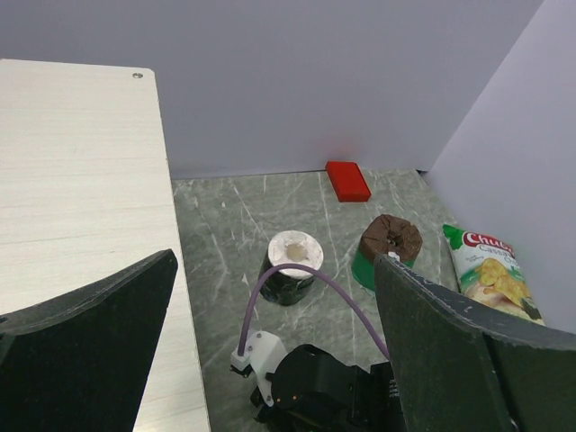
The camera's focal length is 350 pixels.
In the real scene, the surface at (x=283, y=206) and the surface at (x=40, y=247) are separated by 23.8 inches, point to point.
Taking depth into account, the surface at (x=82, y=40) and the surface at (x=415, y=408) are 26.6 inches apart.
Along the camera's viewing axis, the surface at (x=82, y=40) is 21.9 inches out.
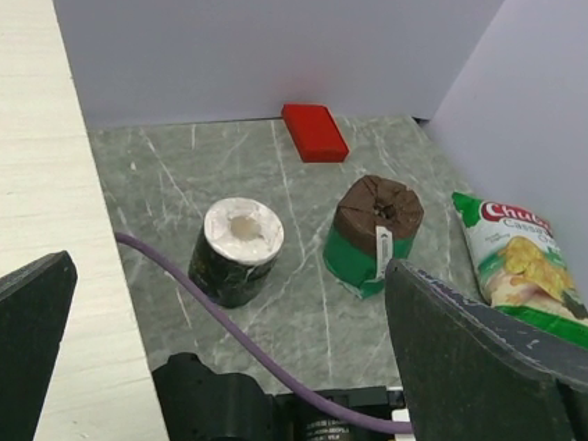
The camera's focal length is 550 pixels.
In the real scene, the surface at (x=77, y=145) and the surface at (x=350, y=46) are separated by 27.8 inches, point to point.
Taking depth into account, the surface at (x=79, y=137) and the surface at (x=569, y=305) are 27.6 inches apart.
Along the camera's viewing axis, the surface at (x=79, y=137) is 12.8 inches out.
